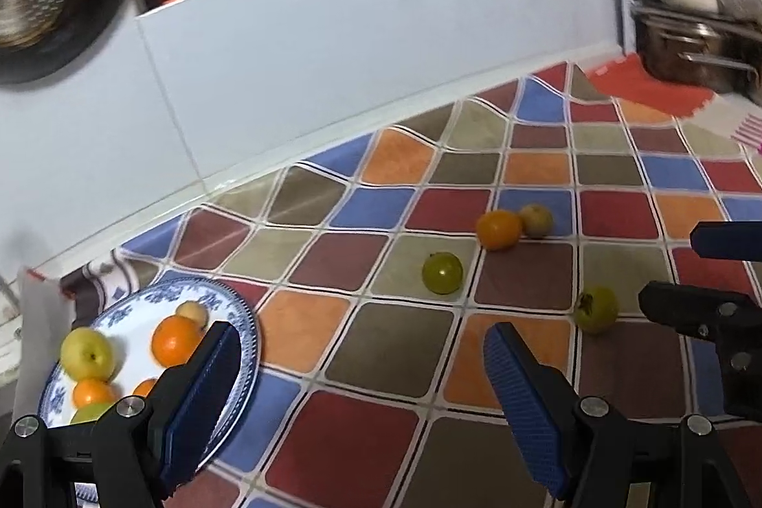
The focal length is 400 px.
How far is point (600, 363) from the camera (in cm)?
18.8
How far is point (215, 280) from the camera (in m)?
0.342
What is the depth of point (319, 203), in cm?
40.4
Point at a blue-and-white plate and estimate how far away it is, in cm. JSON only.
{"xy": [131, 322], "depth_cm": 30.9}
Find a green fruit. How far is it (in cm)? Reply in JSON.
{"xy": [443, 269], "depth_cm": 26.0}
